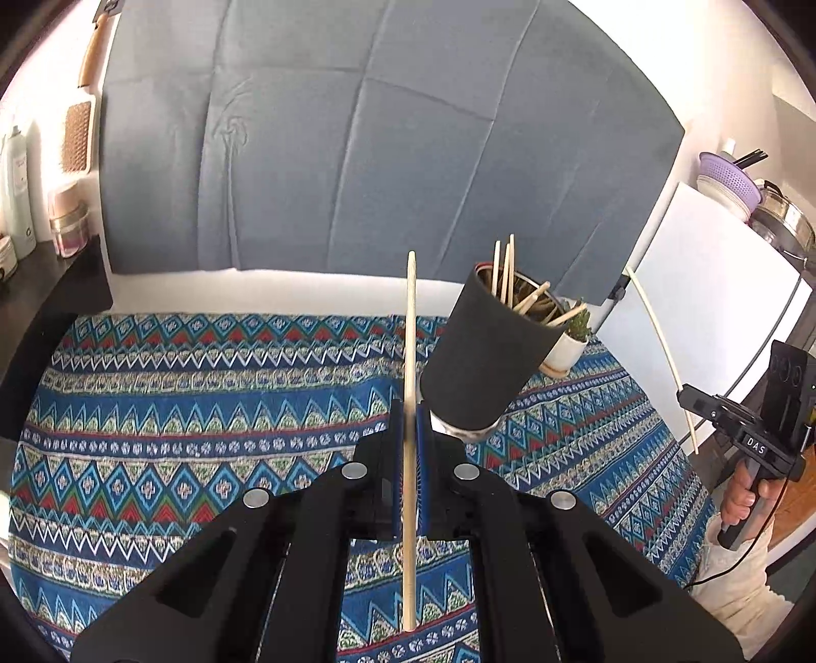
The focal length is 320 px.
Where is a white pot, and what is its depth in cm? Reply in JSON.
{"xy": [567, 351], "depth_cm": 45.0}
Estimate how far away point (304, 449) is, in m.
0.268
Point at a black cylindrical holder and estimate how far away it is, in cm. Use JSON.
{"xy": [488, 351], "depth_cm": 26.8}
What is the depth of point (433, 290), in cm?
58.1
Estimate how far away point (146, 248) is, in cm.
34.5
